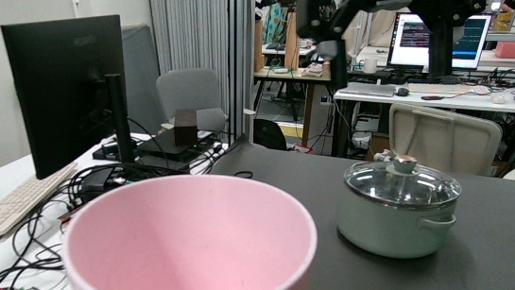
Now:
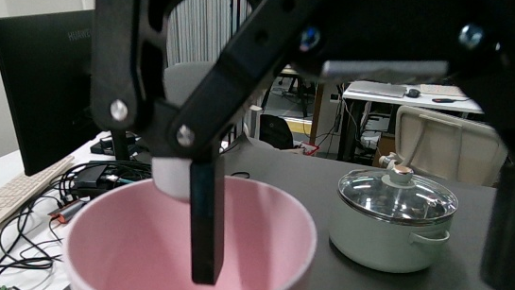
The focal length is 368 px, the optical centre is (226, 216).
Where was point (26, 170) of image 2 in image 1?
[38, 173]
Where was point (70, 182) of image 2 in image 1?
[78, 186]
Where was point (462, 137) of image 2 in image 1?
[455, 130]
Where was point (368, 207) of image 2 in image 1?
[374, 195]
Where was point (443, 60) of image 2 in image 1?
moved
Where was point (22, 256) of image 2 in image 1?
[37, 258]
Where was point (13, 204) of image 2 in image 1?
[22, 210]
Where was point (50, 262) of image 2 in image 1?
hidden
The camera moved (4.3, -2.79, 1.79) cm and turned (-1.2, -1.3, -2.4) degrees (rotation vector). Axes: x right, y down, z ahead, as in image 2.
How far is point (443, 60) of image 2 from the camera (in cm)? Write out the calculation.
In image 1: it moved, so can't triangulate
Depth by eye ≈ 10.8 cm
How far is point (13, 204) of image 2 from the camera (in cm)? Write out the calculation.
In image 1: (22, 210)
Lens distortion: small
With the camera's turn undone = (22, 210) rotated by (1.2, 1.3, 2.4) degrees = (33, 194)
Disparity in x = 33 − 13 = 20 px
Pixels from centre = 33 − 226 = -193 px
Depth = (focal length × move right − pixels from centre × move ahead) ÷ disparity = (368 × 4.3 − (-193) × 1.79) ÷ 20 = (1582.4 − (-345.47)) ÷ 20 = 1927.87 ÷ 20 = 96.4 cm
